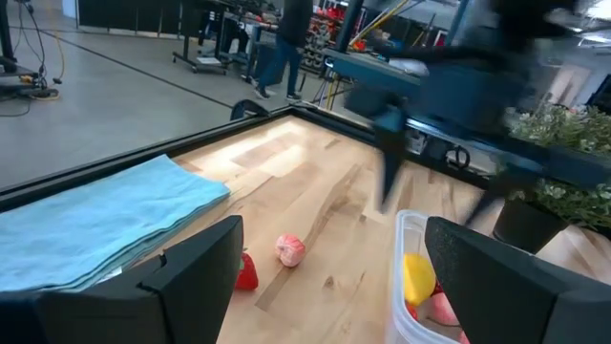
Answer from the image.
Need the farther of point (308,154) and point (64,88) from the camera.
(1) point (308,154) (2) point (64,88)
(2) point (64,88)
how much behind point (52,227) is point (292,134)
(1) 42.1 centimetres (2) 27.9 centimetres
(1) 42.1 centimetres
how far is it point (64,88) to point (52,227)
(1) 158.7 centimetres (2) 306.4 centimetres
(2) 306.4 centimetres
From the camera's point of view, which is nearer: point (229,235) or point (121,115)?
(1) point (229,235) (2) point (121,115)
(1) point (229,235)
Estimate depth: point (139,137).
(1) 223.1 centimetres (2) 417.4 centimetres
(1) 223.1 centimetres
How far do you reckon point (292,134) is from point (308,154)?
(1) 6.8 centimetres (2) 10.2 centimetres
(2) 10.2 centimetres
Please estimate how far point (139,137) lies from point (121,115).
(1) 21.1 centimetres (2) 41.2 centimetres (3) 80.4 centimetres (4) 156.7 centimetres
(2) 41.2 centimetres
